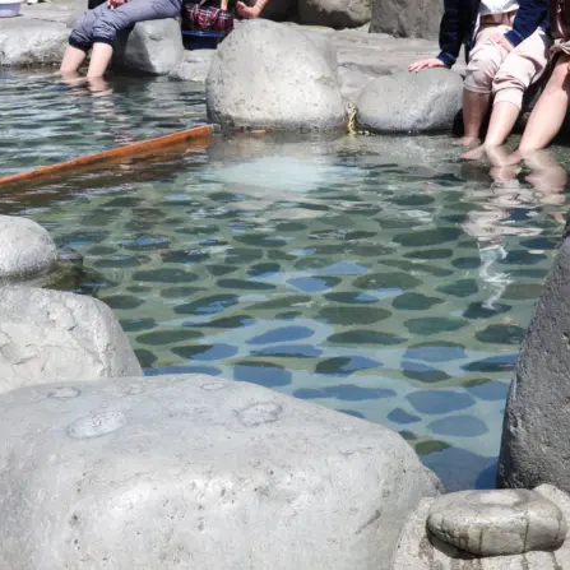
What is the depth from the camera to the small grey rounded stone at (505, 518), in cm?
286.7
